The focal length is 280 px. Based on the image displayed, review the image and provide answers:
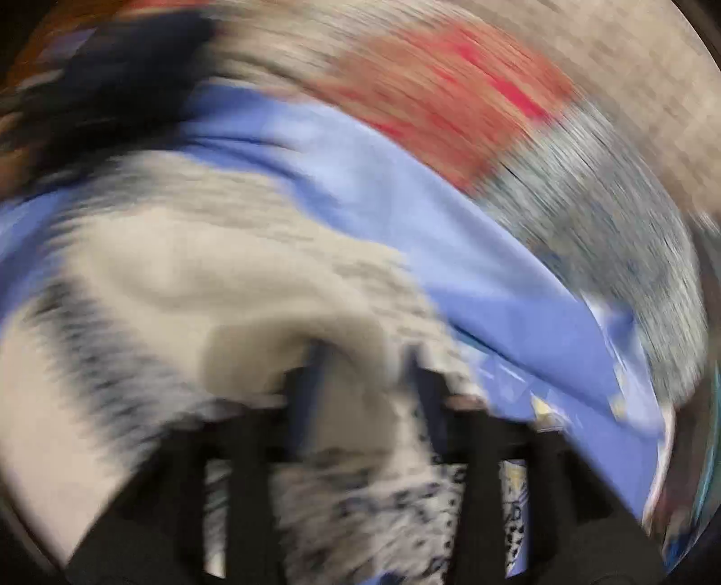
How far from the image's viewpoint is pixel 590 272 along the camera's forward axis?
0.851 feet

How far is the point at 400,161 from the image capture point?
28.2 centimetres

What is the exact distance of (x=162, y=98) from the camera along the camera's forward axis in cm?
20.1

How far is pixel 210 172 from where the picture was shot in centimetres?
25.0

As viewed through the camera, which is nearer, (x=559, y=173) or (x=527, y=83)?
(x=559, y=173)

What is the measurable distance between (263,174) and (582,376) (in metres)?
0.450

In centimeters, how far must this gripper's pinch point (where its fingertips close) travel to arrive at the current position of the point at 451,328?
15.0

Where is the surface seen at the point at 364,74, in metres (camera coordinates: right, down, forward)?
(0.000, -0.267, 0.278)

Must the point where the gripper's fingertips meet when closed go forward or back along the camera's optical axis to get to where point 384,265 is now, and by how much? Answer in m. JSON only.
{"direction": "forward", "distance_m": 0.126}

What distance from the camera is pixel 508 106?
26.9 centimetres

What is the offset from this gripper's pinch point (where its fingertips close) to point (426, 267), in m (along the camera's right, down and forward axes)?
(0.061, -0.053, 0.146)

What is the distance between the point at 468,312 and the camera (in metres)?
0.256

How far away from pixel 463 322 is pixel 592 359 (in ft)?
0.624

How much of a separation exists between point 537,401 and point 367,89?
414mm

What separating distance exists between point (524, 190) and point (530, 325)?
0.489ft

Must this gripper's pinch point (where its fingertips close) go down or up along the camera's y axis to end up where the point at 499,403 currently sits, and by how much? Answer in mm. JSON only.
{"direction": "down", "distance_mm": 81}

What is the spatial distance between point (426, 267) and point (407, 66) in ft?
0.860

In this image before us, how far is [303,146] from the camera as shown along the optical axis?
0.932 feet

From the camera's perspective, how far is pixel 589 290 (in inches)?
10.50

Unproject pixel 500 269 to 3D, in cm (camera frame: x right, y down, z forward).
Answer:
(14.3, -1.6, 26.8)

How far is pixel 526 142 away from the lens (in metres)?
0.256

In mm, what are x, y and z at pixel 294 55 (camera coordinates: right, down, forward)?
(-100, -328, 287)

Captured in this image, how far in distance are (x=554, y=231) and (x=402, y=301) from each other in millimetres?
200
